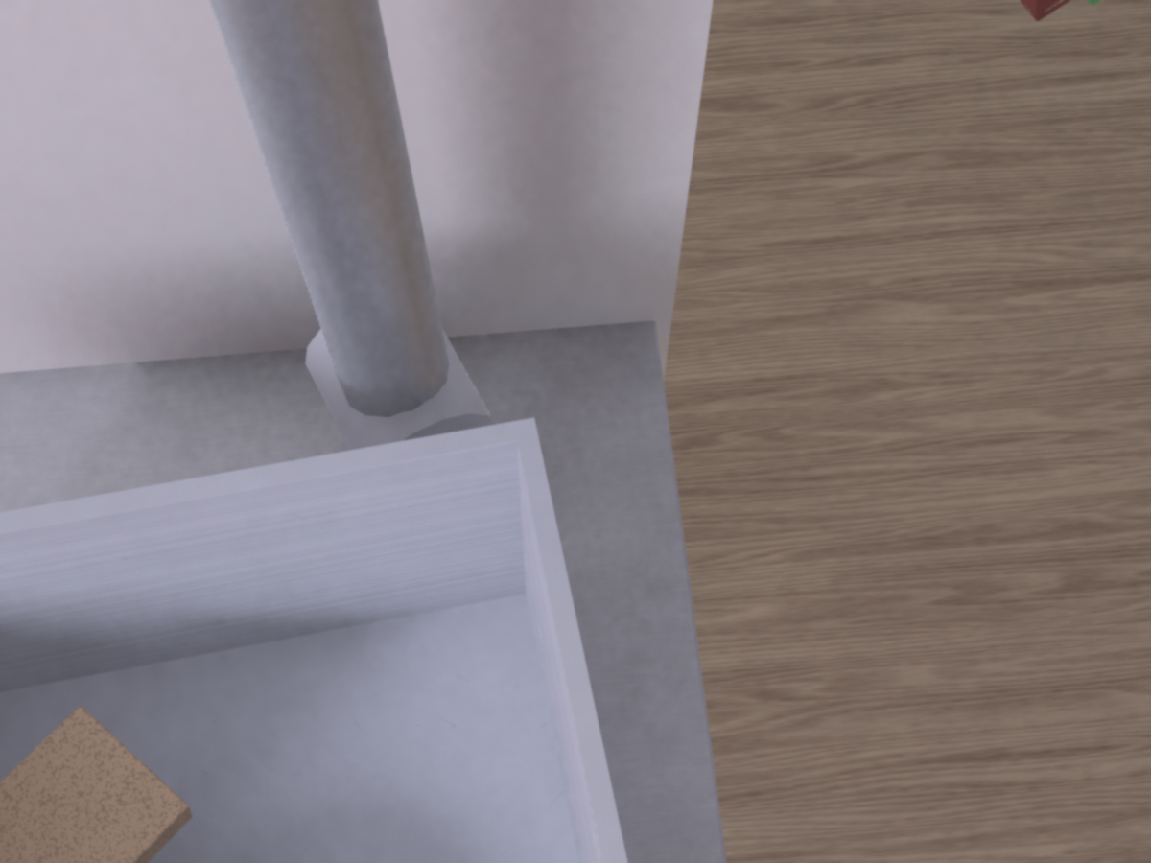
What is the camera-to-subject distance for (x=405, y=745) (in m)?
0.92

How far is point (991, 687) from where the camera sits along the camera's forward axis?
6.214 feet

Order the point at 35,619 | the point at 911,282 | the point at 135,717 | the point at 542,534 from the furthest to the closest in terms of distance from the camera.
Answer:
the point at 911,282 > the point at 135,717 > the point at 35,619 > the point at 542,534

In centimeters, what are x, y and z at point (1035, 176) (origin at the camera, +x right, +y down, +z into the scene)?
(60.6, -33.6, 218.2)

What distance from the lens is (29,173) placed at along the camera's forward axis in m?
0.83

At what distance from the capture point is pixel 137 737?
0.92 meters

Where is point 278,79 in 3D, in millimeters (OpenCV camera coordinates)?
(-103, -122, 575)

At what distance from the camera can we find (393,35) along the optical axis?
2.498 ft

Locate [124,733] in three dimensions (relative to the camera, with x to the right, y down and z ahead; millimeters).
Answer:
(-252, 168, 924)

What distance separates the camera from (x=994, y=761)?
185.8cm

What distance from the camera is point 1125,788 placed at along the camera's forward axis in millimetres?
1847

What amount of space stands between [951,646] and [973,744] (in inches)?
4.54

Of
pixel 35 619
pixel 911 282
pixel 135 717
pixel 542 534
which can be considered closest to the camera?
pixel 542 534

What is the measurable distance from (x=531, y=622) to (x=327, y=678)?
0.12 metres

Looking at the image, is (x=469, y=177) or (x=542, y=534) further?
(x=469, y=177)

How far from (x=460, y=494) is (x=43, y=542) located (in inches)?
7.68

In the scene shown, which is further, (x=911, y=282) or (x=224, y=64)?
(x=911, y=282)

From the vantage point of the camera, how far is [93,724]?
2.667ft

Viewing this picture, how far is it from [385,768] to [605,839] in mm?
259

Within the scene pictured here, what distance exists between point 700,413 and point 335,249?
1.38m

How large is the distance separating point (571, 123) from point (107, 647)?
0.38 m

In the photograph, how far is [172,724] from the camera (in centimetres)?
92.6
